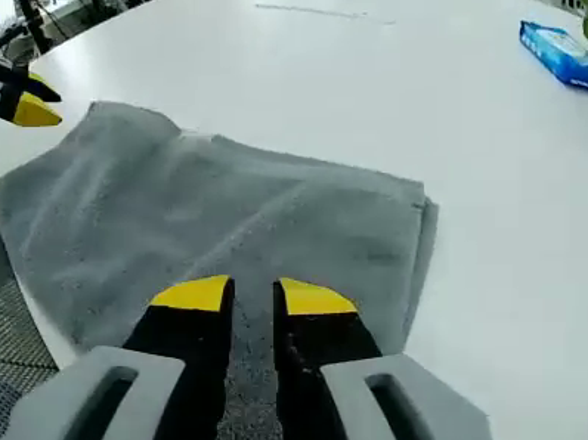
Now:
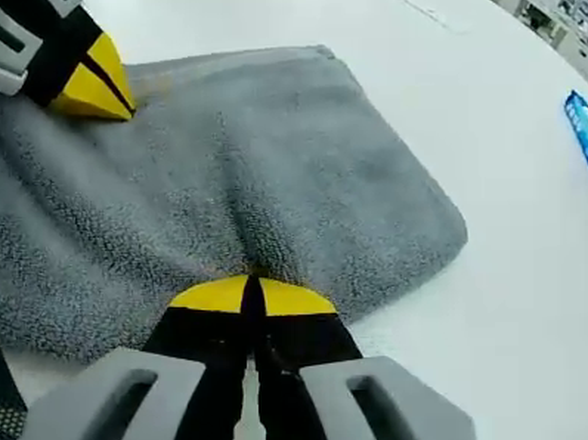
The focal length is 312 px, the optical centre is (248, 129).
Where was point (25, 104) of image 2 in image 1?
moved
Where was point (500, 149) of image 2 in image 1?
[459, 108]
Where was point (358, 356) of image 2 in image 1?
on the gripper
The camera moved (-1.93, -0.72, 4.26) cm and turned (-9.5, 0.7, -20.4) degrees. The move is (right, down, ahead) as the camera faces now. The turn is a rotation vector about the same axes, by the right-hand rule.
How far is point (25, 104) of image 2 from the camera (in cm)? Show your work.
Match in image 1: it moved, so can't triangulate
Depth ≈ 13.1 cm
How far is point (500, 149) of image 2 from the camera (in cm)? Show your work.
Match in image 1: (459, 108)
Lens distortion: too large to triangulate
Depth ≈ 20.7 cm
